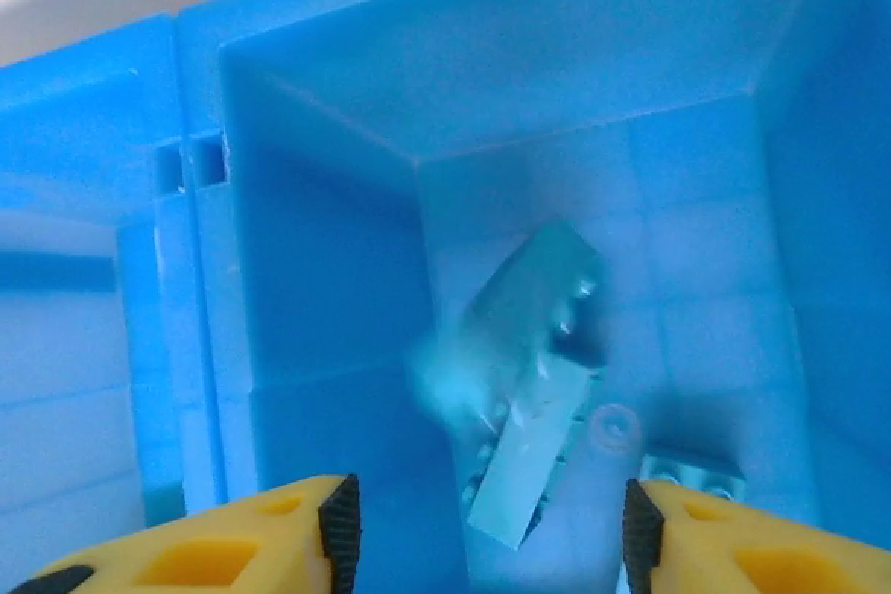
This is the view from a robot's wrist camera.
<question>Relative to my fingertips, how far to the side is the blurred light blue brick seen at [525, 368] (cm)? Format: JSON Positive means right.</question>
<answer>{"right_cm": 1.1}</answer>
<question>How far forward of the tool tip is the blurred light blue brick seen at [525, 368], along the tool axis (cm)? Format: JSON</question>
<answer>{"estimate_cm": 8.9}</answer>
